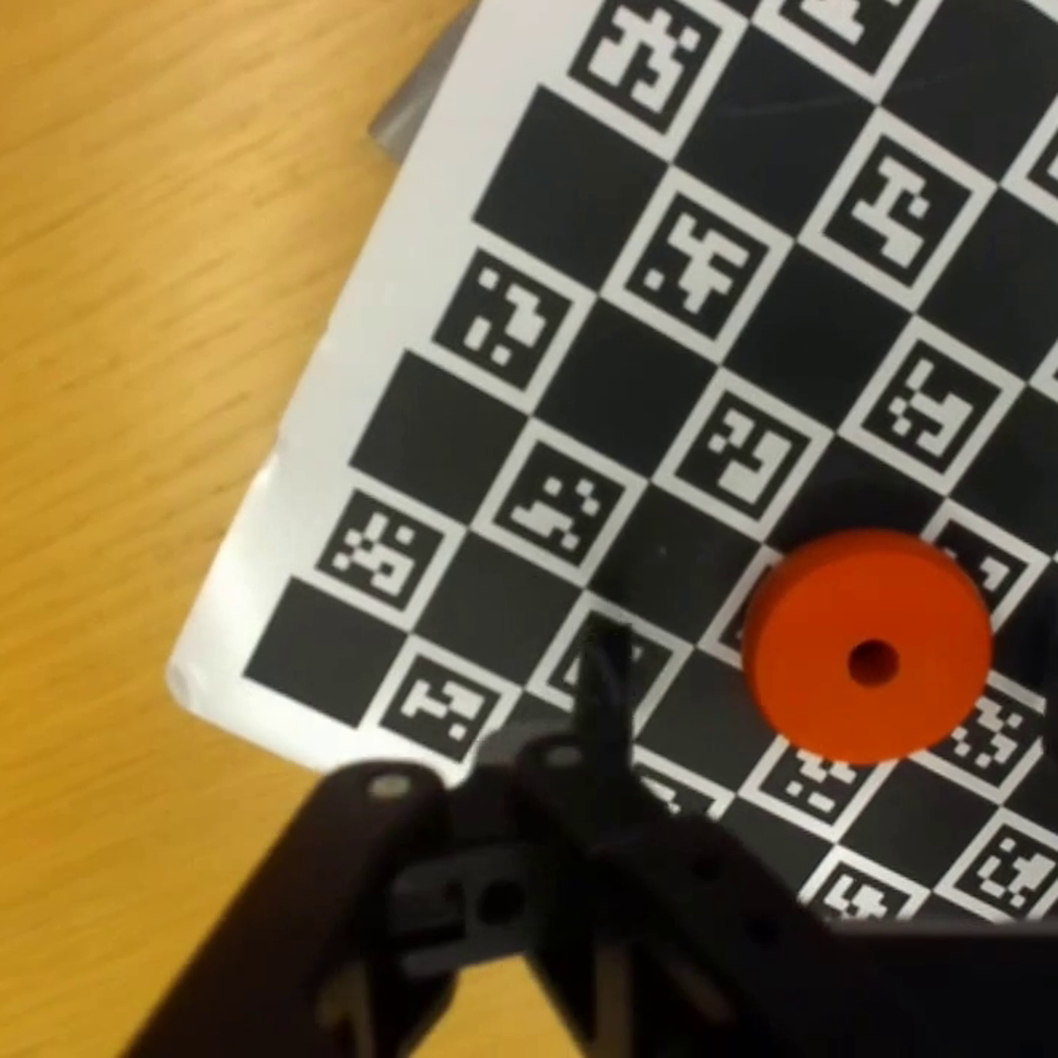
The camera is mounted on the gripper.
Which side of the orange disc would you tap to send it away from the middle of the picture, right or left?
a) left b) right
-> a
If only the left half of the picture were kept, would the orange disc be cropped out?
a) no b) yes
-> b
